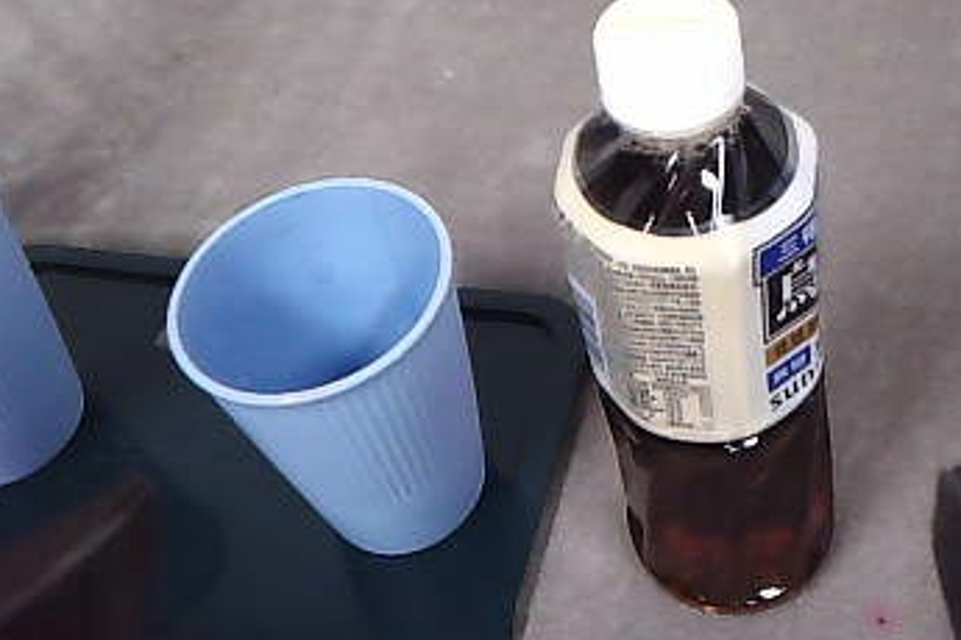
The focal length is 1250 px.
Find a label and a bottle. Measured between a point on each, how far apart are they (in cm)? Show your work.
Label: at (700, 326), depth: about 28.2 cm
Bottle: at (686, 182), depth: about 26.5 cm
Gap in the image plane: about 3.3 cm
Depth gap = 28.2 - 26.5 = 1.7 cm
Straight-line distance = sqrt(gap in the image plane^2 + depth gap^2) = sqrt(3.3^2 + 1.7^2) = 3.7 cm
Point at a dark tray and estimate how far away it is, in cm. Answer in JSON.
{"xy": [274, 608], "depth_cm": 40.4}
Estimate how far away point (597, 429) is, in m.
0.43
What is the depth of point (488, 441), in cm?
43.5
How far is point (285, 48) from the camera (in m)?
0.60
